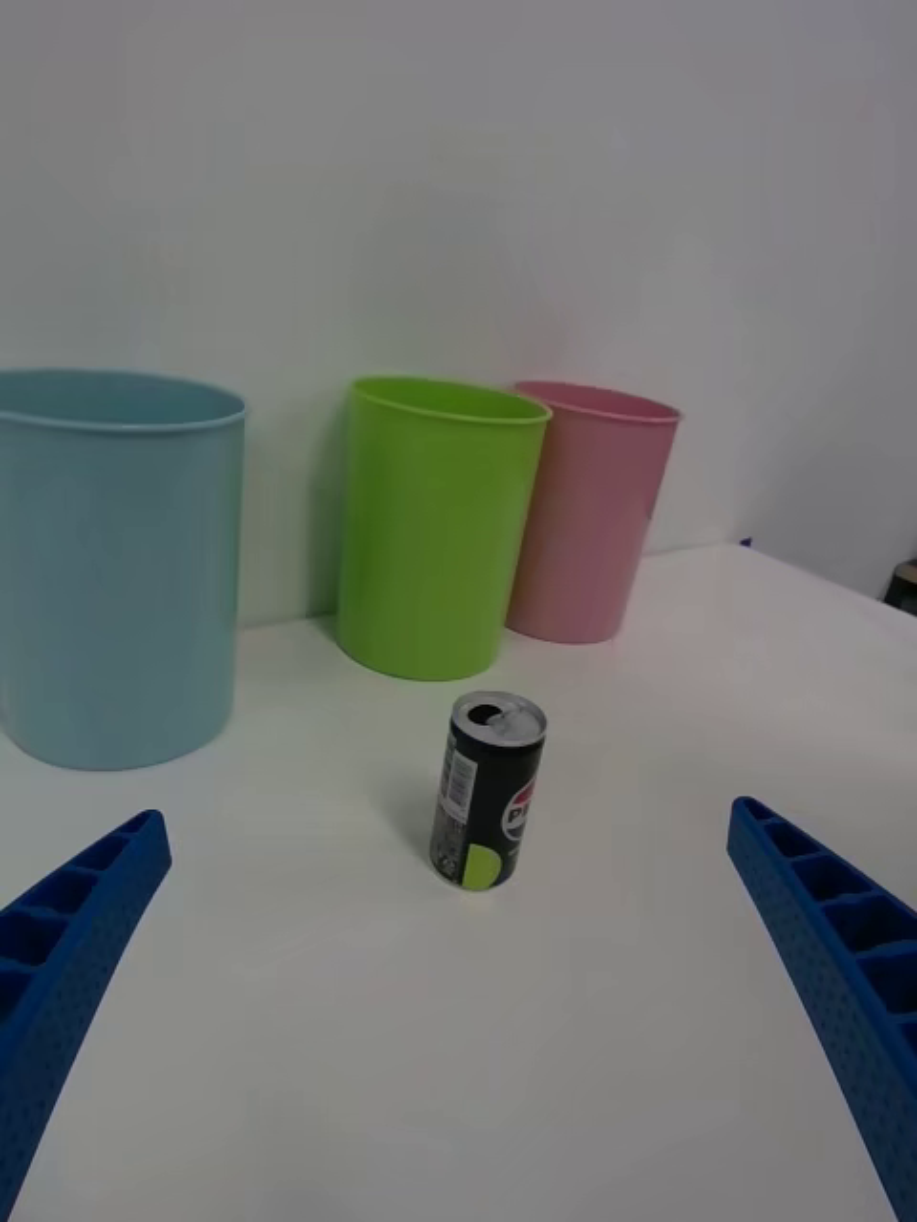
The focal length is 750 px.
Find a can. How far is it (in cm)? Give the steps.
Position in the image: (491, 760)
Opposite edges: (470, 889), (503, 691)
Apparent size = sqrt((503 - 470)^2 + (889 - 691)^2) = 201 px
True size: about 11.4 cm
Depth = focal length * true size / apparent size = 750 * 11.4 / 201 = 42.5 cm
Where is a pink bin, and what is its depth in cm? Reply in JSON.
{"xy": [600, 472], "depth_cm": 65.5}
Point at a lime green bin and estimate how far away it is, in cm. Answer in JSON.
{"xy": [438, 503], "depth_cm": 56.2}
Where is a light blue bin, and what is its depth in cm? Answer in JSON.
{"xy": [119, 531], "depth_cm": 40.9}
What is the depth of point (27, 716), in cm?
46.3
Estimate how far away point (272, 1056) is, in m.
0.322
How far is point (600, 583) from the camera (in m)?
0.707
